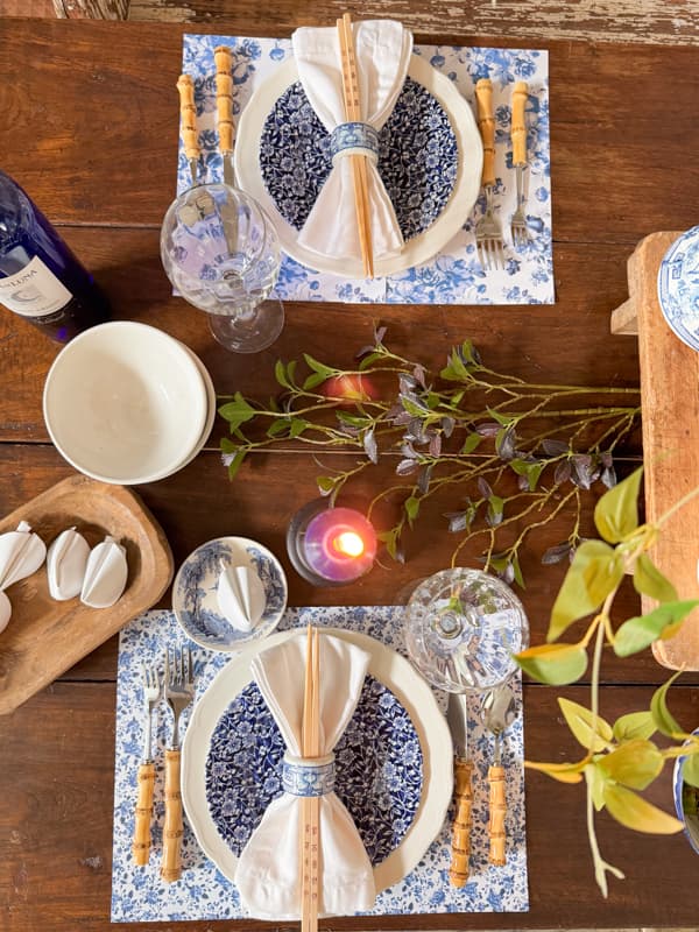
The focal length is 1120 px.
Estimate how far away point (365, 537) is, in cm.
108.3
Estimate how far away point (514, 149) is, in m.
1.140
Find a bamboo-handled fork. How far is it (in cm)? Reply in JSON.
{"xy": [173, 754], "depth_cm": 107.1}
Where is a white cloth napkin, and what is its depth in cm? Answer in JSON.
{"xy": [284, 813], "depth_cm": 104.2}
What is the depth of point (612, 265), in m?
1.144
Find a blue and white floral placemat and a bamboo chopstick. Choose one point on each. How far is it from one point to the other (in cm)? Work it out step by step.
Blue and white floral placemat: pixel (210, 882), depth ≈ 107.7 cm
Bamboo chopstick: pixel (355, 160), depth ≈ 108.2 cm
Difference in the image plane ≈ 71.1 cm
Depth difference = 108.2 - 107.7 = 0.5 cm
Total distance = √(difference in the image plane² + depth difference²) = √(71.1² + 0.5²) = 71.1 cm
